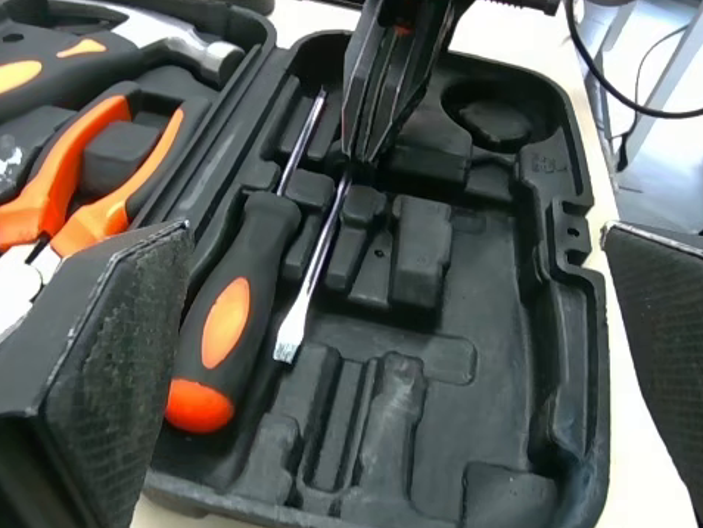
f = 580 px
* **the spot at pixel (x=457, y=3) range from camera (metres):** 0.236
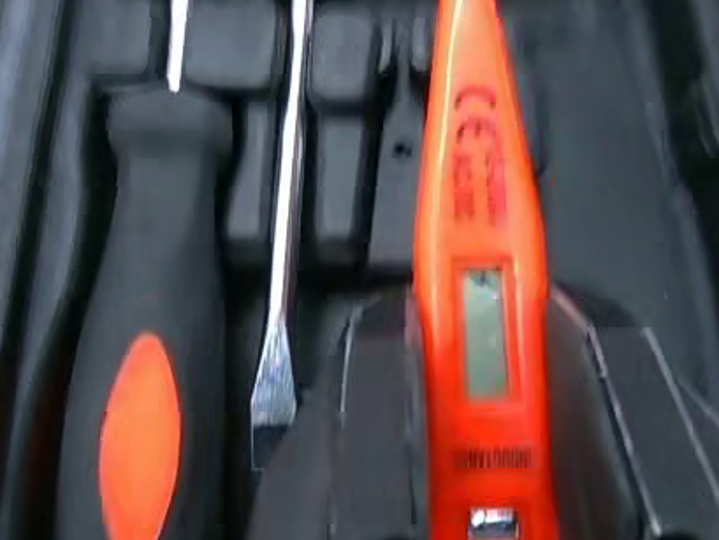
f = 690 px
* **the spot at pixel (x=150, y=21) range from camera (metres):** 0.129
